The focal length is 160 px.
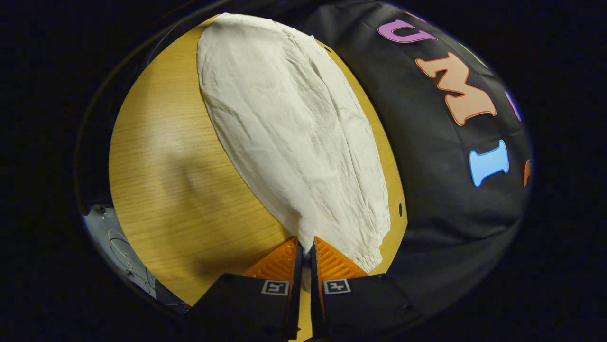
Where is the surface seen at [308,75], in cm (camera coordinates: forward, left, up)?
(19.8, -0.6, 18.1)

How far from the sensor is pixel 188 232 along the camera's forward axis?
0.263 feet

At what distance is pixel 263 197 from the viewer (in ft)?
0.424

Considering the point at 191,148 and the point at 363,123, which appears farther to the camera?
the point at 363,123

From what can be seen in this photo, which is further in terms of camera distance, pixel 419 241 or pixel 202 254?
pixel 419 241

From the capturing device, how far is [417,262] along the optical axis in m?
0.509

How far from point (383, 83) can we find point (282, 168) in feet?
2.491

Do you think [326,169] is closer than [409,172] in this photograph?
Yes

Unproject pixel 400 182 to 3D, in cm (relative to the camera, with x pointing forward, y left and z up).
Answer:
(63.1, -46.4, -4.2)

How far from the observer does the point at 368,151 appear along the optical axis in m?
0.340

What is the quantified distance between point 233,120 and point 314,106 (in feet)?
0.410

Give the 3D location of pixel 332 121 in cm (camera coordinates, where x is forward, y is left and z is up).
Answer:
(20.4, -4.0, 8.6)

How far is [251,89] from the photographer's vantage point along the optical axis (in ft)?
0.430

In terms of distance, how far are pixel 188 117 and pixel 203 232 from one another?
0.105 metres

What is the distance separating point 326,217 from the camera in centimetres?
16.7

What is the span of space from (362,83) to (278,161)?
0.791 meters

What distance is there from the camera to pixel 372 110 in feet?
1.898

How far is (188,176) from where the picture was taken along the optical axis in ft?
0.298

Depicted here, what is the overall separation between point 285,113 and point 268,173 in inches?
3.38

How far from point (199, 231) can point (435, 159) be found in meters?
0.779

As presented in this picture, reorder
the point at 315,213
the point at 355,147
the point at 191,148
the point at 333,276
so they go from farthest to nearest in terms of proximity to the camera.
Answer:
the point at 355,147 → the point at 315,213 → the point at 191,148 → the point at 333,276

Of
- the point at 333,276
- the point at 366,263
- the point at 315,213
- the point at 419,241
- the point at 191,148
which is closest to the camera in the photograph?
the point at 333,276

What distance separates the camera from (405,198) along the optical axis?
64.0cm
